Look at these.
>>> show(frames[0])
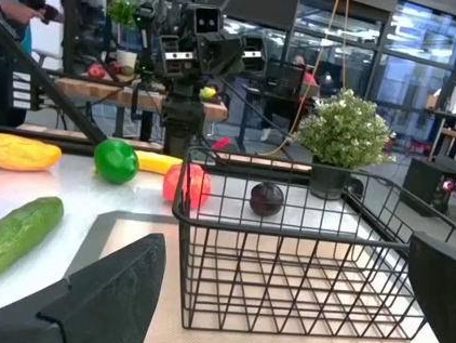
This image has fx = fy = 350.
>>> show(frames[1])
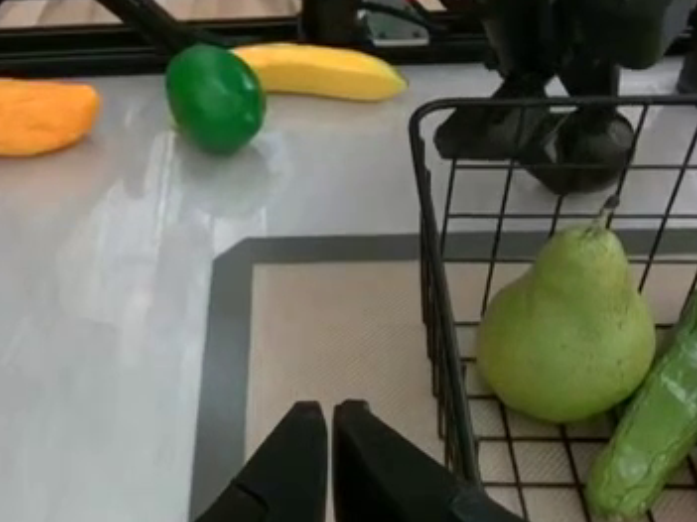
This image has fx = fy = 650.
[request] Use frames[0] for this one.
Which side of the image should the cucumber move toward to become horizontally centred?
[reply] Right
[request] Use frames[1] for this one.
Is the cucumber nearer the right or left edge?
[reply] Right
